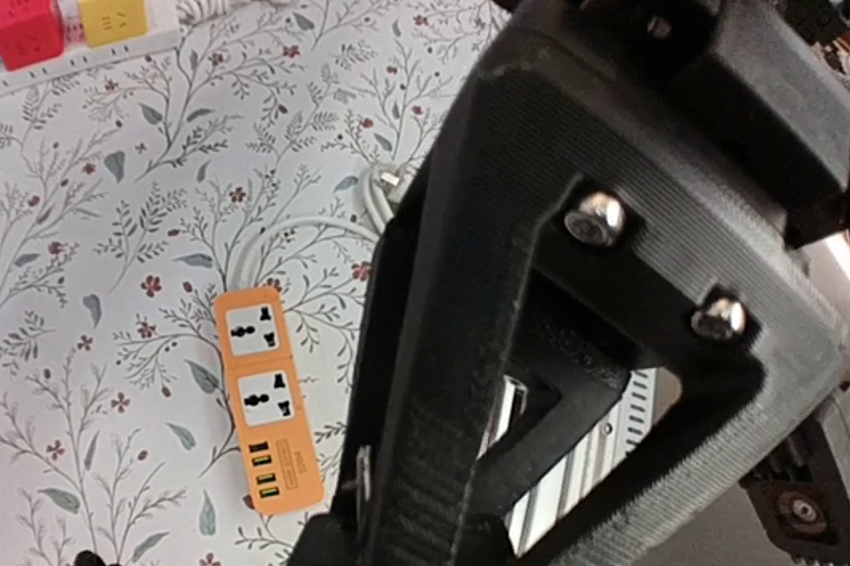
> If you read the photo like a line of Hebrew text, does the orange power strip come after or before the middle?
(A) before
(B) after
B
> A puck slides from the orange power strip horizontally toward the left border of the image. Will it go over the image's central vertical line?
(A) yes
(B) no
B
